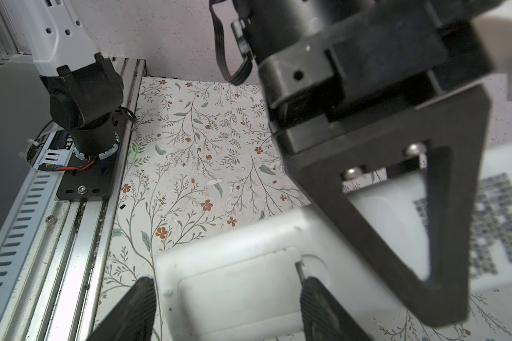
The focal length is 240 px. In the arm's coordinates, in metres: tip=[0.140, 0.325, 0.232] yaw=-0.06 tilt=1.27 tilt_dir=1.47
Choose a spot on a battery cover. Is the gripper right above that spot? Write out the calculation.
Battery cover: at (236, 294)
Spot straight below the gripper: (221, 302)
Gap right in the picture ≈ 0.006 m
Gap up in the picture ≈ 0.002 m
Picture right, in the arm's axes = (cos(yaw), sin(yaw)) = (cos(-0.06), sin(-0.06)) = (0.998, -0.060)
Picture up, in the arm's axes = (-sin(yaw), cos(yaw)) = (0.060, 0.998)
Move = gap right × picture right + gap up × picture up = 0.006 × (0.998, -0.060) + 0.002 × (0.060, 0.998) = (0.006, 0.002) m
New position = tip + move = (0.140, 0.325) + (0.006, 0.002) = (0.146, 0.327) m
Length of the move = √(0.006² + 0.002²) = 0.006 m
Lined up (within 0.02 m)? 0.006 < 0.02, so yes
